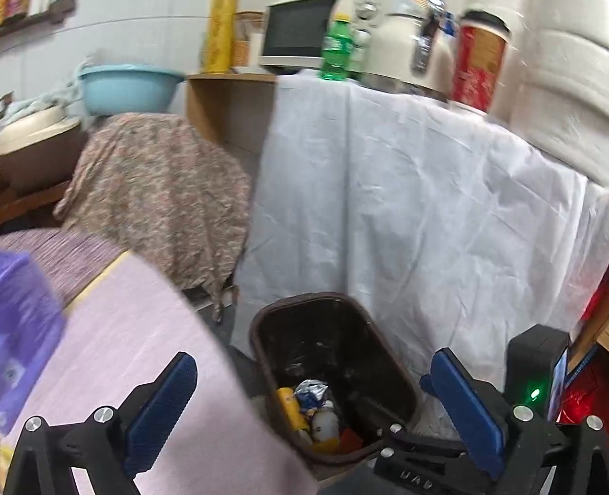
distance from the pink cloth at (x=145, y=331) to the spot at pixel (x=327, y=324) is roughly 390 mm
The dark brown trash bin at (x=402, y=370) and the spot at pixel (x=390, y=339) are 91 mm apart.
The small bottle at (x=327, y=422) and the spot at pixel (x=278, y=472) are 462 mm apart.
Measured from the camera, the small bottle at (x=327, y=422) is 555 mm away.
As far as I can tell, the dark brown trash bin at (x=402, y=370) is 416 mm from the camera.
Measured from the camera, the pink cloth at (x=145, y=331) is 240 mm away.
